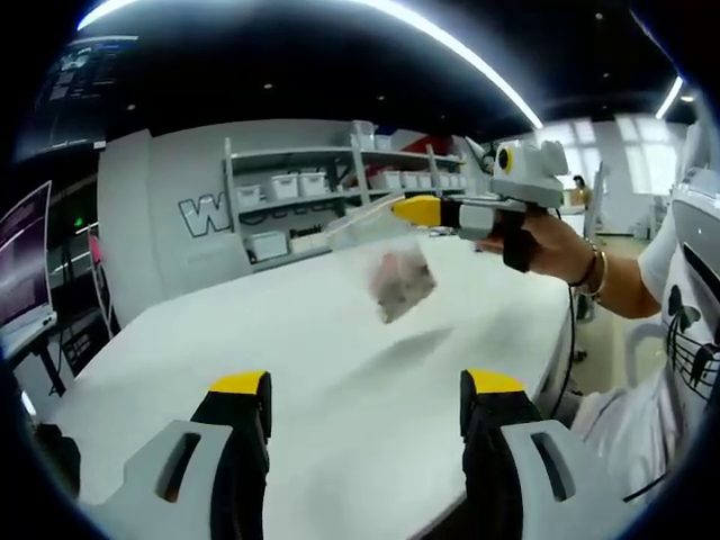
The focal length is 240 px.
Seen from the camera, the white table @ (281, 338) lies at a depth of 32 centimetres.
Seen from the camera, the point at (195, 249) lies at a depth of 120 centimetres.
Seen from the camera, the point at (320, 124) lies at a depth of 316 centimetres.
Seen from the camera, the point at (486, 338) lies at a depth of 22 centimetres.
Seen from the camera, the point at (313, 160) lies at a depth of 277 centimetres.
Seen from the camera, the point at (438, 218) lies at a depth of 21 centimetres.
